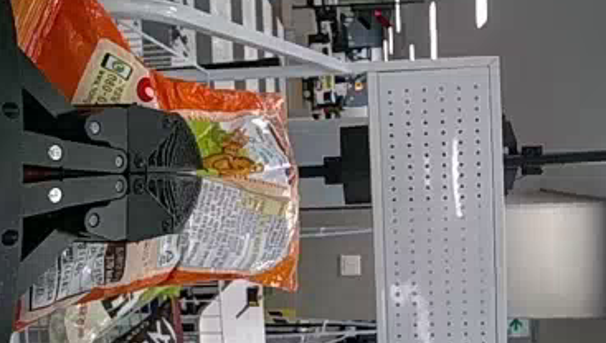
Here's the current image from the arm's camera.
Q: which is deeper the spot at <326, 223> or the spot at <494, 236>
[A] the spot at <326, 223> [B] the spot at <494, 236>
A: A
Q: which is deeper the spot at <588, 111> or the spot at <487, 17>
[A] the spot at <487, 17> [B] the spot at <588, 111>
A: A
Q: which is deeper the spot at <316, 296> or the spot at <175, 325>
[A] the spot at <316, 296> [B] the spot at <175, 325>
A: A
